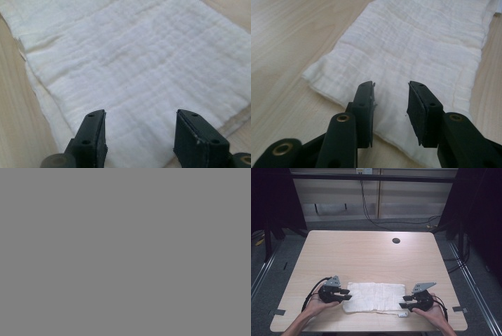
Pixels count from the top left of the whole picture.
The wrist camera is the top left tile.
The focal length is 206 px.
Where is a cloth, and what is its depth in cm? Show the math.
Position in the image: (150, 61)
Edge pixels: (45, 115), (246, 31)
Size in pixels = √((246 - 45)² + (115 - 31)²) = 218 px
True size ≈ 15.9 cm
Depth = focal length · true size / size in pixels = 206 · 15.9 / 218 = 15.0 cm
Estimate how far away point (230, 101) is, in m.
0.129
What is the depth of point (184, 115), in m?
0.092
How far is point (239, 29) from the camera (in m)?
0.153
